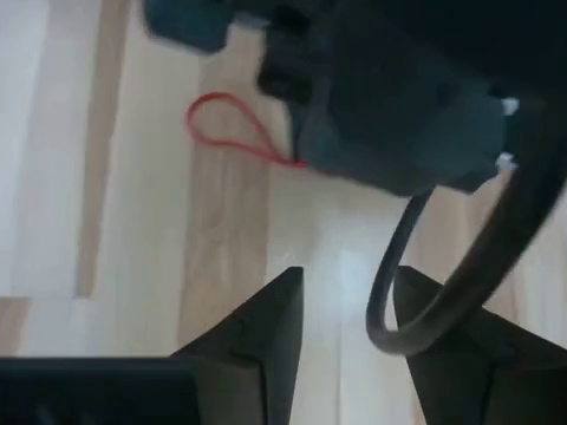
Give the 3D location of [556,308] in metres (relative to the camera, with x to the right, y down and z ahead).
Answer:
(0.184, 0.065, 0.241)

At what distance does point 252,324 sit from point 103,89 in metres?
0.21

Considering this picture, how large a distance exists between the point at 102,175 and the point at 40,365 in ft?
0.66

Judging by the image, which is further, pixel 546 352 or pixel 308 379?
pixel 308 379

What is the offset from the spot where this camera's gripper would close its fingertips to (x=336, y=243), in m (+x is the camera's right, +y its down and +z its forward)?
(0.013, -0.001, 0.121)

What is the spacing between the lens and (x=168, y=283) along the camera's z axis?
211 millimetres

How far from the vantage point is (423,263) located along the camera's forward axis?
0.770ft

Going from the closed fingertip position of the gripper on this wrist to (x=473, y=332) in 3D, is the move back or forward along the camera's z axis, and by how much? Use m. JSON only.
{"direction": "back", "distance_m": 0.043}

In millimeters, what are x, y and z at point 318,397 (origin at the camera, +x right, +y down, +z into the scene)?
(19, 102, 209)

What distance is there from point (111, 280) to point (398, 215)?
0.556ft

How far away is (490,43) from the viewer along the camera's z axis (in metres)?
0.06

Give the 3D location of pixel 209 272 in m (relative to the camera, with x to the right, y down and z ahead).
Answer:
(-0.040, 0.033, 0.215)

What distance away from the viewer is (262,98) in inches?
9.54

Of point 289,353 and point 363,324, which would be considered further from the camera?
point 363,324

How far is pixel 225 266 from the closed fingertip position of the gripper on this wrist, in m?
0.12

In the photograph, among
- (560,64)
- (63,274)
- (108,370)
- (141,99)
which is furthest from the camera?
(141,99)

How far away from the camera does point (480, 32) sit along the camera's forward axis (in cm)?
6.0

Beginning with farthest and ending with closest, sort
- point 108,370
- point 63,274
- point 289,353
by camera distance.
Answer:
point 63,274 > point 289,353 > point 108,370

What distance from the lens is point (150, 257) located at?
213mm

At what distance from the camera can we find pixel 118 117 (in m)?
0.23

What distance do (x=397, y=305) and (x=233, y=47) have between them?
0.672 ft

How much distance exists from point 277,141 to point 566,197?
214mm

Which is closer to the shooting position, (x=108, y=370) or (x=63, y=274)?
(x=108, y=370)

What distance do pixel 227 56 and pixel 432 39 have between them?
203 mm

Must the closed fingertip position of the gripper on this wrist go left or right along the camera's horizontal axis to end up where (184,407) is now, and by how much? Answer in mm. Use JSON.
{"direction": "left", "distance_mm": 29}

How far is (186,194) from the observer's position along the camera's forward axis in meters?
0.22

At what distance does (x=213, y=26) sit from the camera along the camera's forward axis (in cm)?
15.0
